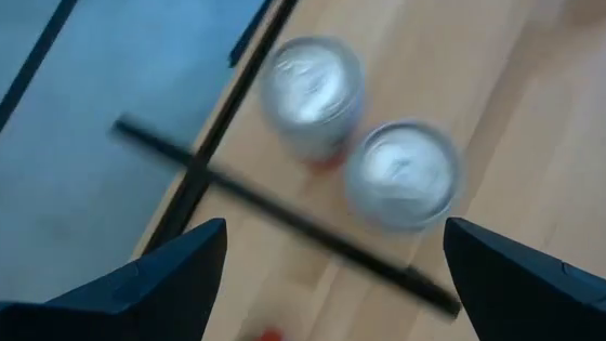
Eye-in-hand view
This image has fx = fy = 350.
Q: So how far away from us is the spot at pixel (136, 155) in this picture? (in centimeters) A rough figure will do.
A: 130 cm.
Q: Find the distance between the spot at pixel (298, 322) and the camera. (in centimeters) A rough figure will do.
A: 33 cm.
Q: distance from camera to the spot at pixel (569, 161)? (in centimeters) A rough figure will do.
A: 33 cm.
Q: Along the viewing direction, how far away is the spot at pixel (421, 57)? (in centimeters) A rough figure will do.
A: 32 cm.
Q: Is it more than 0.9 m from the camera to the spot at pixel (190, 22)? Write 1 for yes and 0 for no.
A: 1
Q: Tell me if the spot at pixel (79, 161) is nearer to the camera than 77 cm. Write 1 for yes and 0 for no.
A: 0
